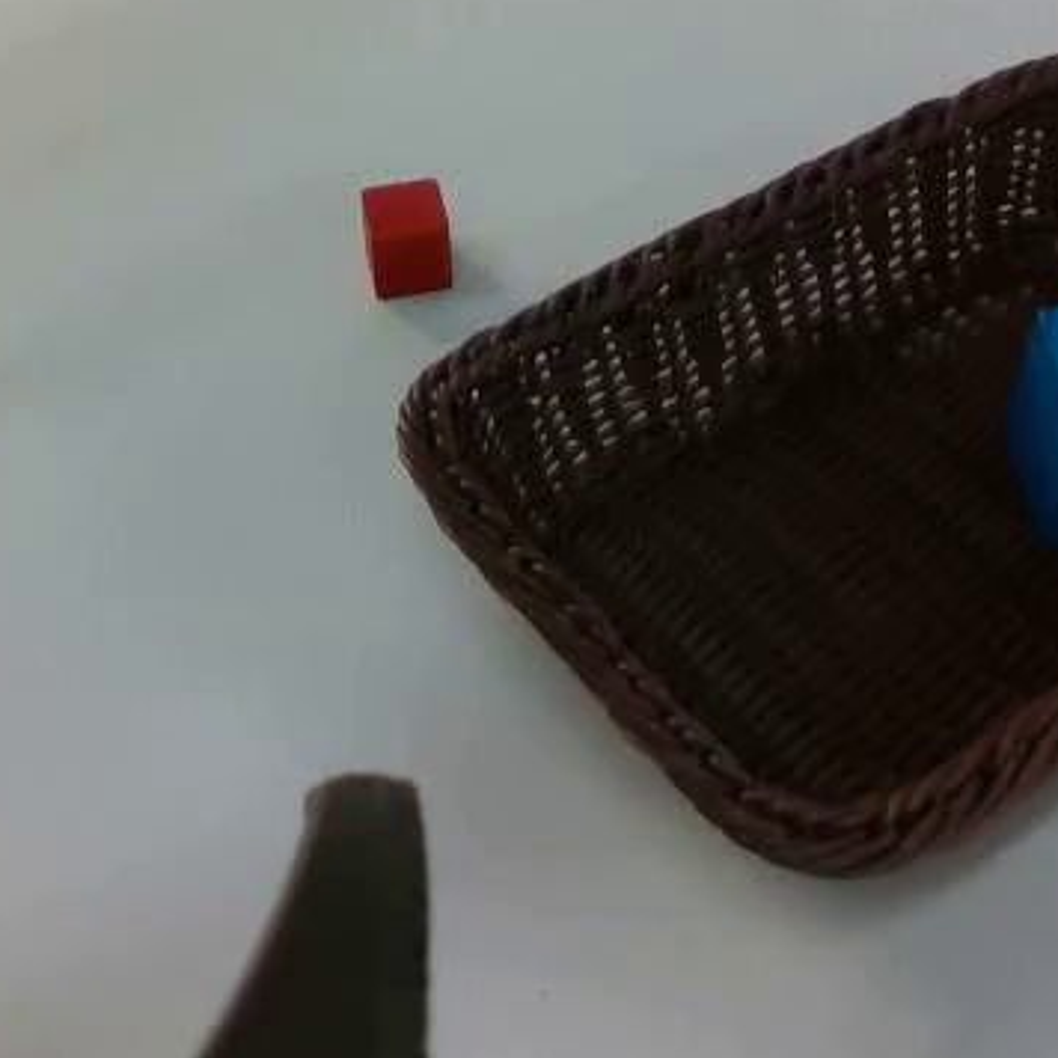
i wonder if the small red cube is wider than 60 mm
no
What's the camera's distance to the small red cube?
Approximately 631 mm.
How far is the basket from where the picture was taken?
It's roughly 565 mm from the lens.
